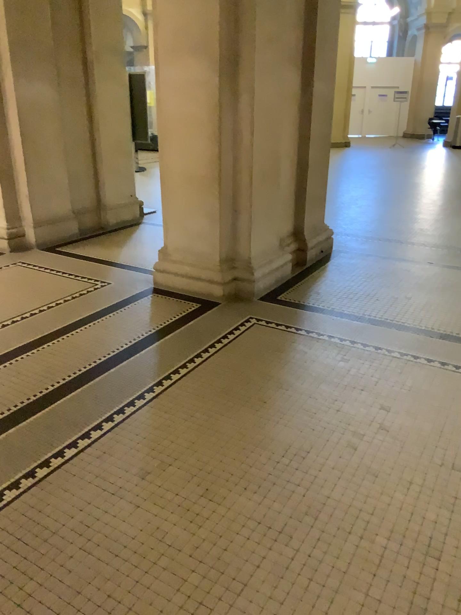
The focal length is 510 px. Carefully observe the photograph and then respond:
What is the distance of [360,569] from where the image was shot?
174 cm

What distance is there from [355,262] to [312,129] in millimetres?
1310

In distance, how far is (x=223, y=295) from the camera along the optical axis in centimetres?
409

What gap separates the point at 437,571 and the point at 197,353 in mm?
1845

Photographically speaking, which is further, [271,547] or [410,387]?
[410,387]

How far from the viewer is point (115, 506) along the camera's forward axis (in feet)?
6.56

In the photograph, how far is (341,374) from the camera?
2982mm

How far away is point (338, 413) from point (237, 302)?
159 cm

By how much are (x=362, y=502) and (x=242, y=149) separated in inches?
107

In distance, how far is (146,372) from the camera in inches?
118

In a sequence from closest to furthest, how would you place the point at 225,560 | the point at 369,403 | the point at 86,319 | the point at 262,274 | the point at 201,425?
the point at 225,560
the point at 201,425
the point at 369,403
the point at 86,319
the point at 262,274

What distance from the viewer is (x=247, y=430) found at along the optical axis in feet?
8.15

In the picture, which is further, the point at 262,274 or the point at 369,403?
the point at 262,274

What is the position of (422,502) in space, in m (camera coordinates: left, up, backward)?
(-0.77, -0.80, -2.04)

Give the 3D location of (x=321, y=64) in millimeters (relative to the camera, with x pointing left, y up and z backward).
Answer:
(-825, 2109, -4562)

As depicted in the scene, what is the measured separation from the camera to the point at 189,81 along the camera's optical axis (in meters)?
3.72

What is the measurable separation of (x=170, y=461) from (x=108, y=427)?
414 millimetres

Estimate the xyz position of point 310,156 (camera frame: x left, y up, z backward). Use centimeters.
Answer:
(-71, 128, -452)

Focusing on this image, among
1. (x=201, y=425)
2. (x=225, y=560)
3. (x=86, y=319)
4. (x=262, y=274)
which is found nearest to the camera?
(x=225, y=560)

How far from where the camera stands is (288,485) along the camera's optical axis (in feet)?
6.97

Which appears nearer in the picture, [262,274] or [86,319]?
[86,319]

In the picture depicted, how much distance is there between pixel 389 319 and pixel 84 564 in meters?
2.70

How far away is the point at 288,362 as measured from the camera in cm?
312
